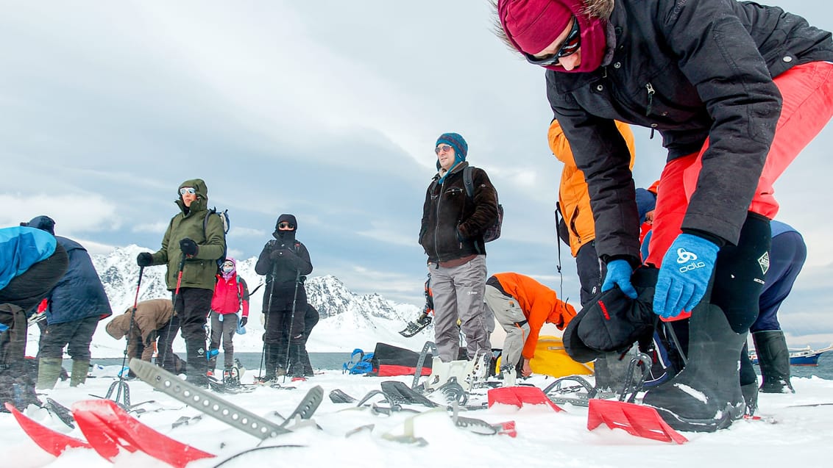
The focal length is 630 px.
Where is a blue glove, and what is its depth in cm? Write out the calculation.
Pixel: (683, 275)
Endpoints: (663, 317), (702, 238)
Size in pixels = √((702 - 663)² + (317 - 238)²) = 88 px
Actual size ≈ 25.7 cm
Depth = focal length · actual size / size in pixels = 630 · 25.7 / 88 = 184.0 cm
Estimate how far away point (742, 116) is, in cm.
185.2
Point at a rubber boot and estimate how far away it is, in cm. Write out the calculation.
Pixel: (704, 377)
Endpoints: (689, 430), (722, 311)
Size in pixels = √((722 - 689)² + (430 - 311)²) = 123 px
Actual size ≈ 37.9 cm
Depth = focal length · actual size / size in pixels = 630 · 37.9 / 123 = 194.1 cm
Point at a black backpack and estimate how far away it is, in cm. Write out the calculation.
Pixel: (470, 192)
Endpoints: (465, 167), (498, 237)
Size in pixels = √((498 - 465)² + (237 - 167)²) = 77 px
Actual size ≈ 57.9 cm
Depth = focal length · actual size / size in pixels = 630 · 57.9 / 77 = 473.7 cm
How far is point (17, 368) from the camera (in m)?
3.589
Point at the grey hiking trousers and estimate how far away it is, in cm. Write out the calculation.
Pixel: (461, 307)
Endpoints: (456, 358), (459, 265)
Size in pixels = √((459 - 456)² + (358 - 265)²) = 93 px
Actual size ≈ 67.1 cm
Depth = focal length · actual size / size in pixels = 630 · 67.1 / 93 = 454.5 cm
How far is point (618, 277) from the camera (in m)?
2.202
